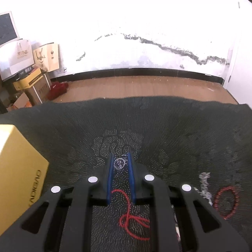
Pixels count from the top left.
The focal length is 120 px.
**Question:** Next, the distance between the surface at (20, 102) and the surface at (194, 147). I need it in mm. A rough figure will do. Number only.
**Answer:** 1235

**Question:** Quick check: how far is the surface at (48, 58) from the surface at (159, 58) (mm)? A rough figure will do. Number only.
**Answer:** 1274

**Question:** What is the distance between the camera and the surface at (204, 83) (mm)? A rough figure will do. Number only.
**Answer:** 1297

**Question:** how far between the surface at (134, 73) and the surface at (204, 83)
I need it in mm. A rough figure will do. Number only.
**Answer:** 967

